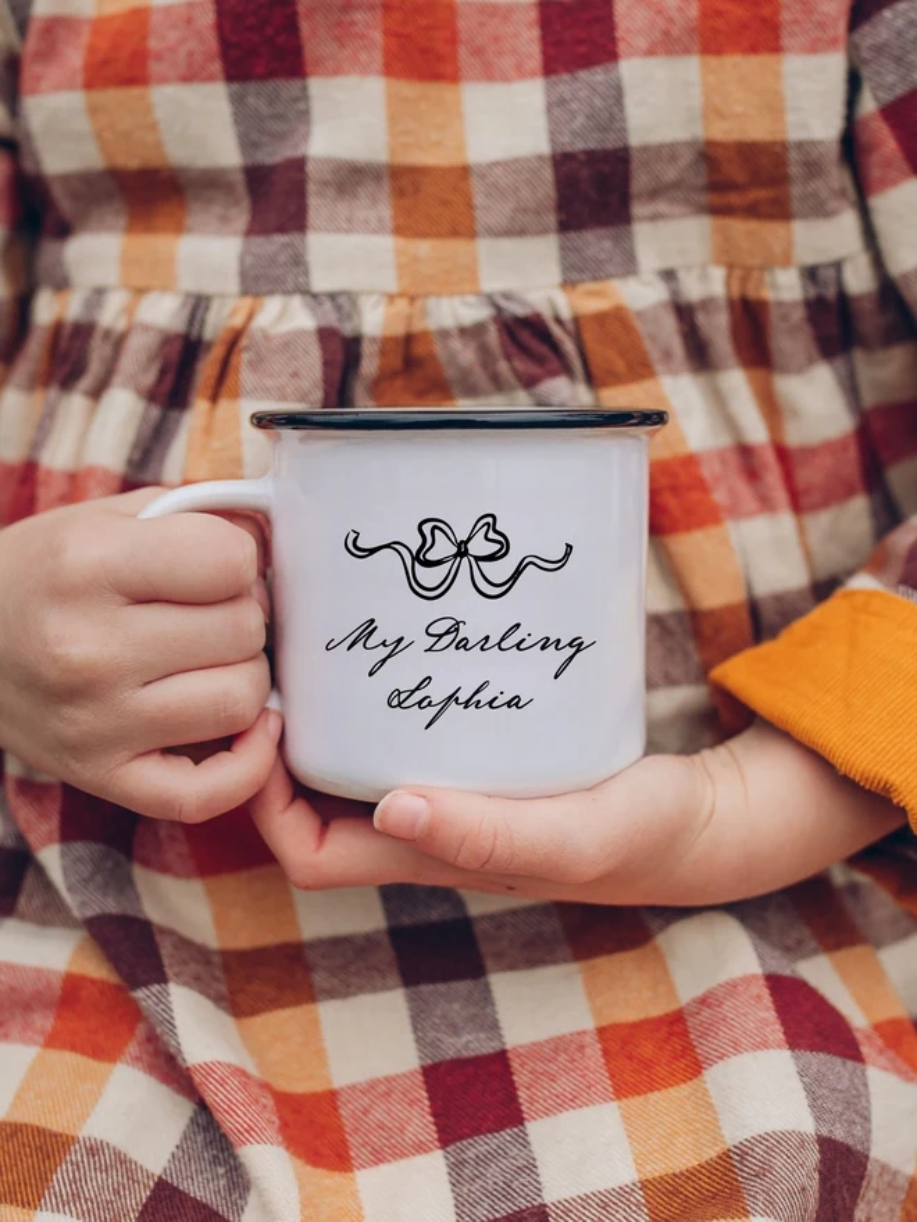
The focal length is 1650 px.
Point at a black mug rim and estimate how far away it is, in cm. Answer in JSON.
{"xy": [460, 420], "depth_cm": 33.2}
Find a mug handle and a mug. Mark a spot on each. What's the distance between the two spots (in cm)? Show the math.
Mug handle: at (218, 500), depth ≈ 37.0 cm
Mug: at (455, 596), depth ≈ 34.1 cm
Difference across the image ≈ 5.7 cm
Depth difference = 37.0 - 34.1 = 2.9 cm
Straight-line distance = sqrt(difference across the image^2 + depth difference^2) = sqrt(5.7^2 + 2.9^2) = 6.4 cm
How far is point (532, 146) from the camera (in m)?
0.430
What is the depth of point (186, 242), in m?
0.440
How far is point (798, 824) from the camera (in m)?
0.409
